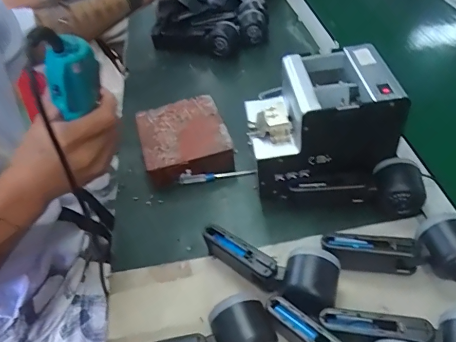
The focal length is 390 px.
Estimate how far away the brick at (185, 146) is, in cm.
62.3
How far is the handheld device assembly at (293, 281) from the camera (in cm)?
44.9
